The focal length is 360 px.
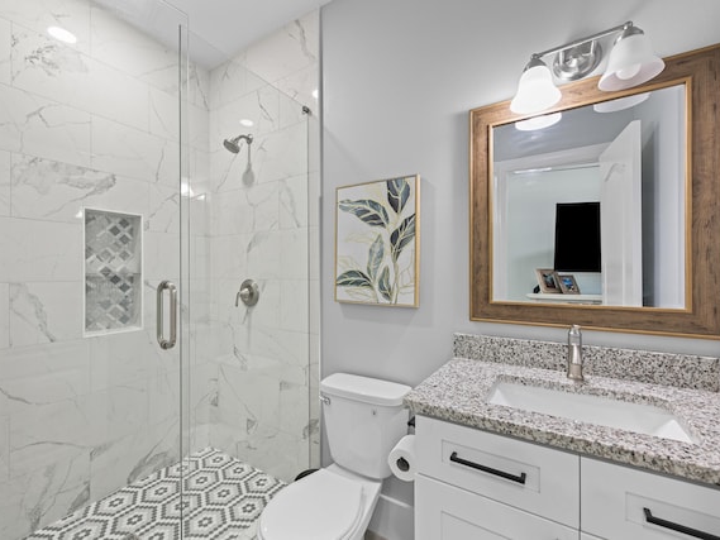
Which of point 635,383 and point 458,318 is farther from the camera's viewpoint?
point 458,318

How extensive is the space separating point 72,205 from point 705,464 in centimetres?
203

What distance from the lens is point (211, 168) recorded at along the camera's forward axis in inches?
64.5

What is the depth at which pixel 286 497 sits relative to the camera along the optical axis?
4.31 feet

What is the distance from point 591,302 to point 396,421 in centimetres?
83

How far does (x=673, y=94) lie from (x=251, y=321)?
1.81 metres

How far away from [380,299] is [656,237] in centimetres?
99

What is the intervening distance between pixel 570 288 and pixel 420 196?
0.66m

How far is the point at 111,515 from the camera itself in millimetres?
1592

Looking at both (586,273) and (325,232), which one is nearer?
(586,273)

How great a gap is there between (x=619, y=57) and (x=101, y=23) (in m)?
1.94

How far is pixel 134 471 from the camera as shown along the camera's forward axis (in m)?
1.68

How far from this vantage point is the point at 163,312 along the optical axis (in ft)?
5.41

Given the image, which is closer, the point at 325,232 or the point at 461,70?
the point at 461,70

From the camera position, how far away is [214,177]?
5.41 ft

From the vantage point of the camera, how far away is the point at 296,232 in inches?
74.1

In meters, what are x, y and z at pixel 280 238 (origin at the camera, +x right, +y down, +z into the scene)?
(-0.41, -0.16, 1.84)

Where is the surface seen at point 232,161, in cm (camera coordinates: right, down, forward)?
(-61, -52, 170)

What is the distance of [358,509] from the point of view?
4.26 feet

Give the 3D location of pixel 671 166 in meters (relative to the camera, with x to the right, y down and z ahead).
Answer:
(0.93, -0.31, 1.11)

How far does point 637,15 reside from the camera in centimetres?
116
